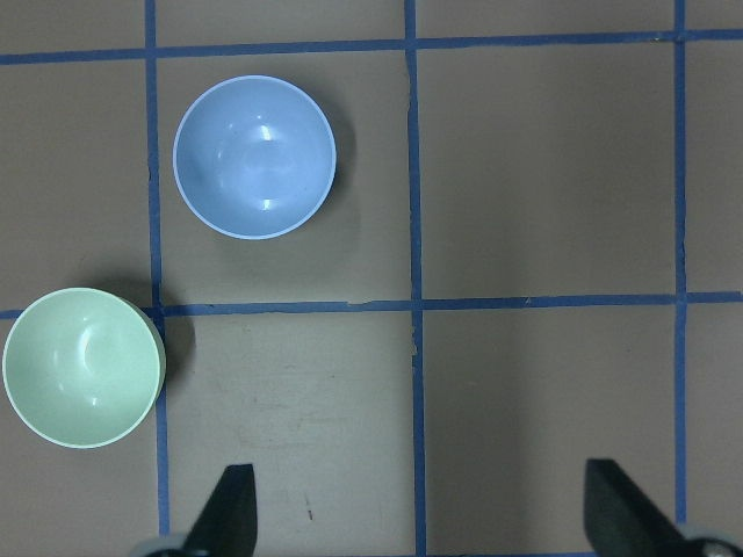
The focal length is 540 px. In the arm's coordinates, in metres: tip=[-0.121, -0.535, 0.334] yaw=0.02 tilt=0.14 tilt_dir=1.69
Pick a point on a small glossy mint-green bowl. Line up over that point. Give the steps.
Small glossy mint-green bowl: pixel (84, 356)
Where the gripper would land: (397, 353)
Error right in the image ≈ -0.290 m
Error up in the image ≈ 0.003 m
Image right, in the arm's axes = (cos(yaw), sin(yaw)) = (cos(0.02), sin(0.02)) = (1.000, 0.020)
Image up, in the arm's axes = (-sin(yaw), cos(yaw)) = (-0.020, 1.000)
Move = error right · image right + error up · image up = -0.290 · (1.000, 0.020) + 0.003 · (-0.020, 1.000) = (-0.290, -0.003) m
Goal = tip + move = (-0.121, -0.535) + (-0.290, -0.003) = (-0.411, -0.538) m
Length of the move = √((-0.290)² + (-0.003)²) = 0.290 m
Lined up already (within 0.02 m)? 0.290 ≥ 0.02, so no
